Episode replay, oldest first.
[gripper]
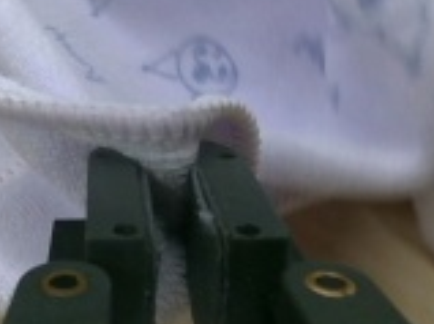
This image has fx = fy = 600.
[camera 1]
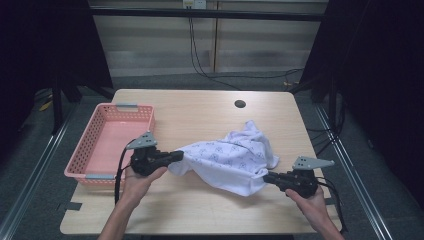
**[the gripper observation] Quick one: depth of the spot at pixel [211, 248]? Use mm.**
~81 mm

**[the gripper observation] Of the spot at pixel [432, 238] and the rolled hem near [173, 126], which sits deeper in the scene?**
the spot at pixel [432, 238]

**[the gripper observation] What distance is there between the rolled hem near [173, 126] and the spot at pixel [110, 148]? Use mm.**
~13 mm

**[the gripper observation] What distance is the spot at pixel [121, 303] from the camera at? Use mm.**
~76 mm

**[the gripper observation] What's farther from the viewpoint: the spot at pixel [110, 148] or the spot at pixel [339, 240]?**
the spot at pixel [339, 240]

